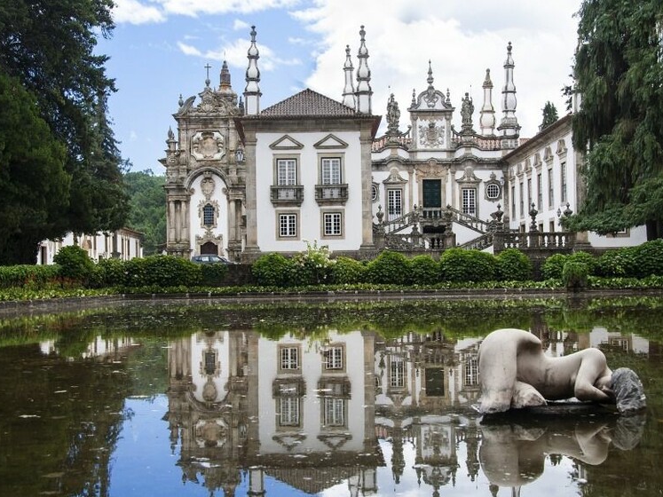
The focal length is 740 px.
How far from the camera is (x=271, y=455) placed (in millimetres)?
4626

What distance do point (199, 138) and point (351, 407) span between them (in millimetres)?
43043

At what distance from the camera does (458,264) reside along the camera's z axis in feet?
82.0

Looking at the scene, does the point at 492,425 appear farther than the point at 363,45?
No

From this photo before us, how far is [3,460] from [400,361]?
4.93 m

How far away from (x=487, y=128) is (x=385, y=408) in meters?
45.4

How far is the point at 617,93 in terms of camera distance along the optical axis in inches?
1028

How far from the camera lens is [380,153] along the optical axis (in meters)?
43.8

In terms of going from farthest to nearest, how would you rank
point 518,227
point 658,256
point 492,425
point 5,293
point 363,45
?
point 518,227 > point 363,45 > point 658,256 > point 5,293 > point 492,425

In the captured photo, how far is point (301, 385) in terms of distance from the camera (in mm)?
7094

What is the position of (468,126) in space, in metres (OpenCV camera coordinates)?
(8.02, -7.16, 43.58)

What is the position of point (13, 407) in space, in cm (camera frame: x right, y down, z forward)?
(-260, 130, 608)

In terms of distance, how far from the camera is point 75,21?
79.0ft

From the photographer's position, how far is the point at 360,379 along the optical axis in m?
7.39

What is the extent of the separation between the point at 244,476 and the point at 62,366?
500 centimetres

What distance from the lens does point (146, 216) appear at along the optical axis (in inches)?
2989

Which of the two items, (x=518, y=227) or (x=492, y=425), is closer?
(x=492, y=425)

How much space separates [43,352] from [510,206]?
36.6 meters

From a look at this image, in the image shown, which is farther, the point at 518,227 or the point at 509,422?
the point at 518,227

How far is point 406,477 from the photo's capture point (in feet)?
13.9

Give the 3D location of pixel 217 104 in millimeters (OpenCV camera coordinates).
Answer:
(-7321, -9295, 47888)

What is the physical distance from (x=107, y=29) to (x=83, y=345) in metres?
19.4

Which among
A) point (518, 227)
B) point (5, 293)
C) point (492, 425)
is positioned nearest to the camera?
point (492, 425)
